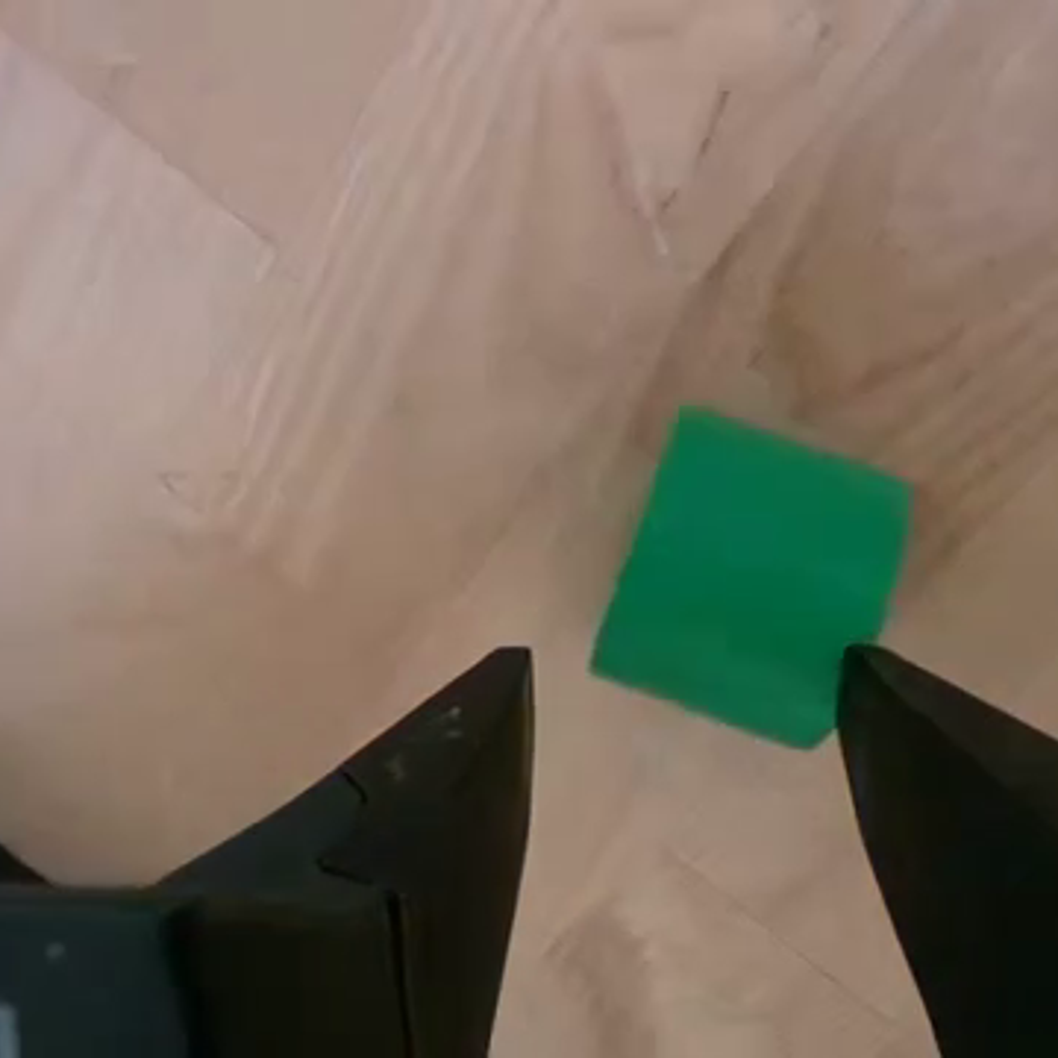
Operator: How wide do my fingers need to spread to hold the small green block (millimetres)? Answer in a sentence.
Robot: From the image, the width of the small green block is estimated at 30 mm.
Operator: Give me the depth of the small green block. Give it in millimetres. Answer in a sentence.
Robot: Looking through the camera, the small green block is about 109 mm away.
